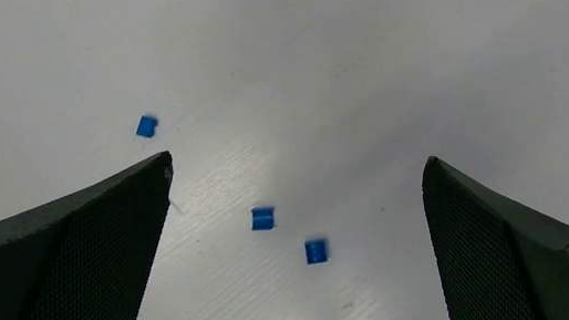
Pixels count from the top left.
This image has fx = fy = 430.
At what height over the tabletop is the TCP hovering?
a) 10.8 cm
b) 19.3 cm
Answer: b)
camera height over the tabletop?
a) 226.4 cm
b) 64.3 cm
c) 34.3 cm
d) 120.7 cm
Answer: c)
